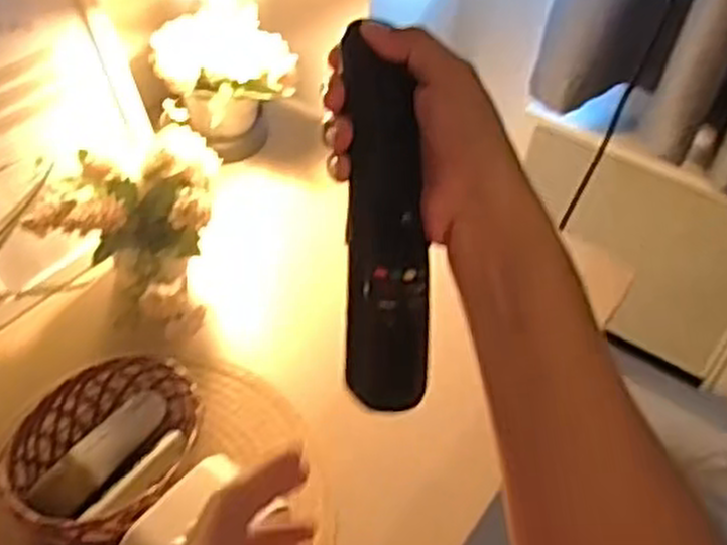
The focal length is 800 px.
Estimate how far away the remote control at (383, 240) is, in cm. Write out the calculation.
Edge pixels: (359, 20), (366, 408)
True span across the line of sight ≈ 18.2 cm
Apparent span = √((366 − 359)² + (408 − 20)²) = 388 px
Depth = focal length × true span ÷ apparent span = 800 × 18.2 ÷ 388 = 37.5 cm
